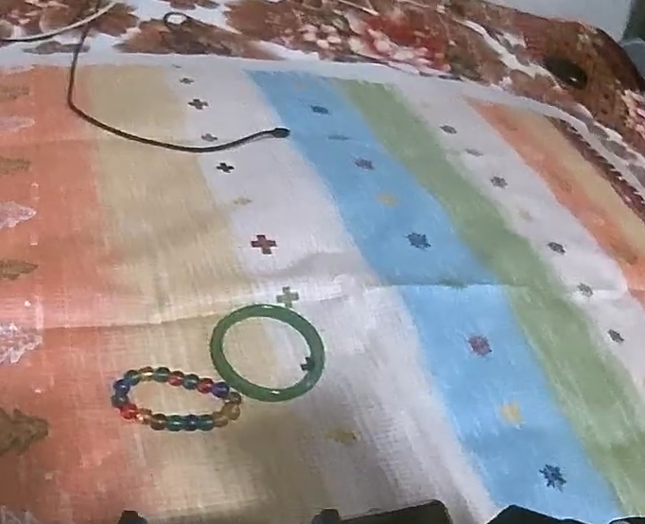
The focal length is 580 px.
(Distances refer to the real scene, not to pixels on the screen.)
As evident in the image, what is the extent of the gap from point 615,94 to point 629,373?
81.1 centimetres

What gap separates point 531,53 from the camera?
3.487 feet

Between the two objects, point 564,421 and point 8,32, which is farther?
point 8,32

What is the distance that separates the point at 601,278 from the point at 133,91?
53.6 cm

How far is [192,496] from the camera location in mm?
279

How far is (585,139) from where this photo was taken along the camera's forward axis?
932 millimetres

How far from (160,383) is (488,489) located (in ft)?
0.70

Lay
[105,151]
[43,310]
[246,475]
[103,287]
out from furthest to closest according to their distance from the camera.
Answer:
[105,151]
[103,287]
[43,310]
[246,475]

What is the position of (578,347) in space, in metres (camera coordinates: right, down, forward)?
(0.229, 0.065, 0.478)

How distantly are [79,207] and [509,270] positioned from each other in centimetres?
37.6

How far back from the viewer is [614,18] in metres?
1.24

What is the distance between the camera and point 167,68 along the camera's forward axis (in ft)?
2.13

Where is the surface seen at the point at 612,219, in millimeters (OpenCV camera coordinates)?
(389, -73, 714)

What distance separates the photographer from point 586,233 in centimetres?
65.1

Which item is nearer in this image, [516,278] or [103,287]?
[103,287]

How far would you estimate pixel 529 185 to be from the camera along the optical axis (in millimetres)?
689

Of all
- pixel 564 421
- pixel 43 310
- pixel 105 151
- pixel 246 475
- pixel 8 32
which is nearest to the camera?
pixel 246 475

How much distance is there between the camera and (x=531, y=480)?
13.79 inches

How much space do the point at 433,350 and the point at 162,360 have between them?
0.19 m

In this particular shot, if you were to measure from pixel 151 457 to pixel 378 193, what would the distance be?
0.35 metres

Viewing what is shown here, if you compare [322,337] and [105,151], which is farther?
[105,151]

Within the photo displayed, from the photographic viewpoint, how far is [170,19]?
761mm

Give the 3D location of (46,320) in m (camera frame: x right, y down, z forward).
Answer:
(-0.173, 0.032, 0.337)
